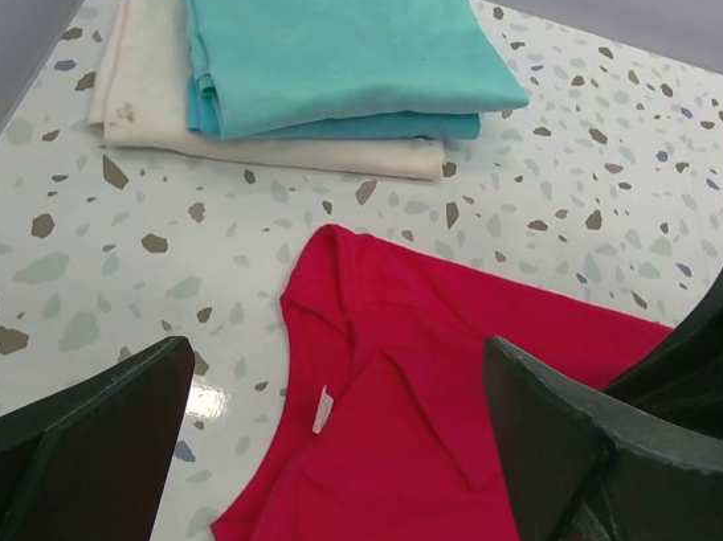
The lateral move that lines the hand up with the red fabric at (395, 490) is 3 cm to the right.
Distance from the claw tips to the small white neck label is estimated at 20 cm.
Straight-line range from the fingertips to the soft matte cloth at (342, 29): 31 cm.
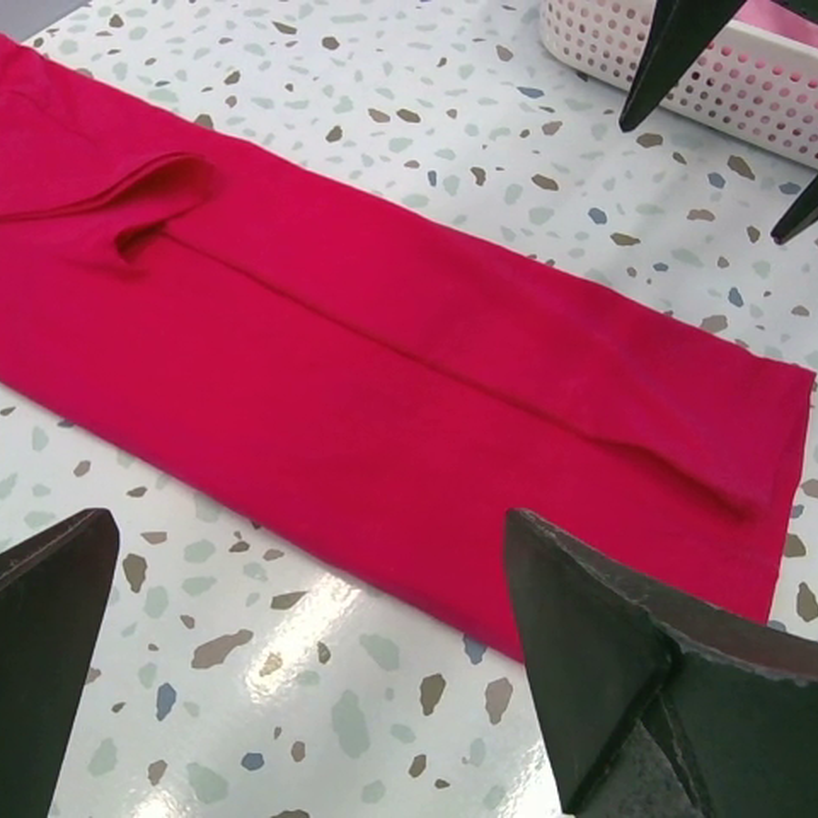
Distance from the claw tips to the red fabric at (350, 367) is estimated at 25 cm.
